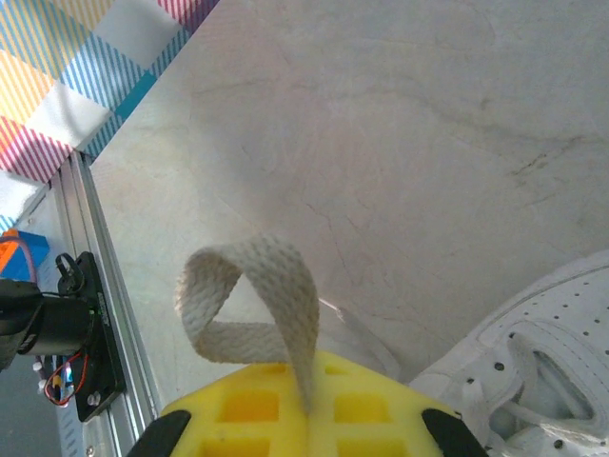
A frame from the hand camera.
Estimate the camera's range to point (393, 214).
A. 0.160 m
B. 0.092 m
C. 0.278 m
C.
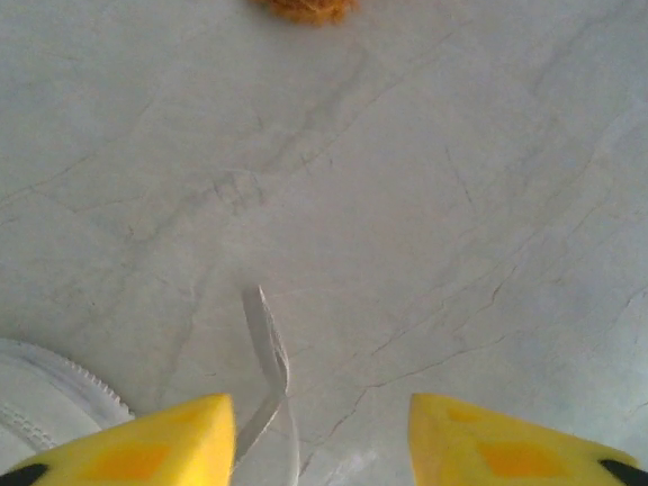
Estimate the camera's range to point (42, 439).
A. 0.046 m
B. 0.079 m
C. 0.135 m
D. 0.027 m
C.
